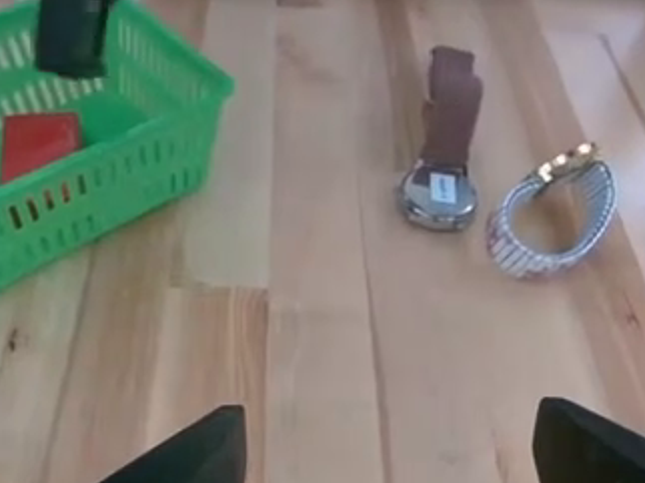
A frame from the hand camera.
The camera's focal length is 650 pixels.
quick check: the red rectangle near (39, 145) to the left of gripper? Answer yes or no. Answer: Yes
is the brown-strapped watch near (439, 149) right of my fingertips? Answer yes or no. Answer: Yes
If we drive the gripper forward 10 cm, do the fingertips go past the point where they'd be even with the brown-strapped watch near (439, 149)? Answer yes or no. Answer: No
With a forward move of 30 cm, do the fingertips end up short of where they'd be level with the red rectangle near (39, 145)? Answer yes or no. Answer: No
